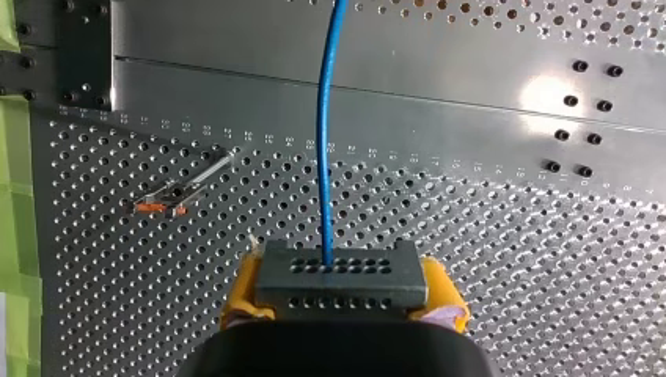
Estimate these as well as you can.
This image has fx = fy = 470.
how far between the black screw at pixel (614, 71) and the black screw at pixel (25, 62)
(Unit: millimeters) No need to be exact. The distance of the black screw at pixel (614, 71) from the black screw at pixel (25, 62) is about 532 mm.
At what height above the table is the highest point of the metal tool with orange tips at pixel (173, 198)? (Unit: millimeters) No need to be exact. The top of the metal tool with orange tips at pixel (173, 198) is 164 mm above the table.
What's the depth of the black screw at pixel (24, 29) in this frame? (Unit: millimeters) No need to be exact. The black screw at pixel (24, 29) appears at a camera distance of 434 mm.
